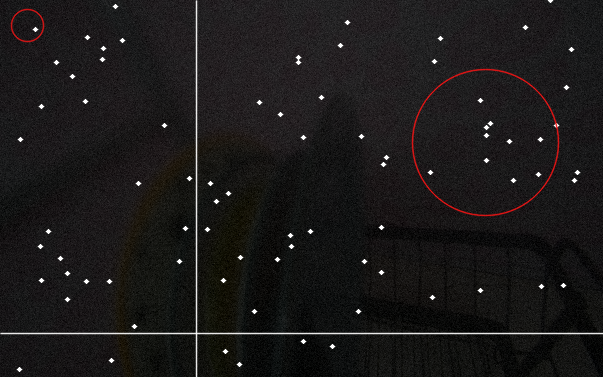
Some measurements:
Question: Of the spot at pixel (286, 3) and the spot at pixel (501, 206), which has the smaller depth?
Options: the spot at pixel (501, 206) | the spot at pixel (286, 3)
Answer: the spot at pixel (286, 3)

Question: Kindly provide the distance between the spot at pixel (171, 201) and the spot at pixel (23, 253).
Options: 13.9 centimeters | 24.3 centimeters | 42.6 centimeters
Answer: 42.6 centimeters

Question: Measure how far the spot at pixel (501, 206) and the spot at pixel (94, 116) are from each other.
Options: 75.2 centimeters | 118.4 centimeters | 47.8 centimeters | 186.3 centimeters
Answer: 75.2 centimeters

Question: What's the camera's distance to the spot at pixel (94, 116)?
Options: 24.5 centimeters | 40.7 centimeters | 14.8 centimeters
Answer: 40.7 centimeters

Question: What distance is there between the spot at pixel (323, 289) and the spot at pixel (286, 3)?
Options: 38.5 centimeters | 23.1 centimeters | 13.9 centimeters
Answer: 38.5 centimeters

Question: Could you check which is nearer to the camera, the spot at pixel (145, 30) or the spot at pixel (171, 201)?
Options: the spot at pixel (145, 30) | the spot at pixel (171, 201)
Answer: the spot at pixel (171, 201)

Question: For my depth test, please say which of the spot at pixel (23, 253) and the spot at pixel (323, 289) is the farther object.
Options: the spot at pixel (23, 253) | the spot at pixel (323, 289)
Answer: the spot at pixel (23, 253)

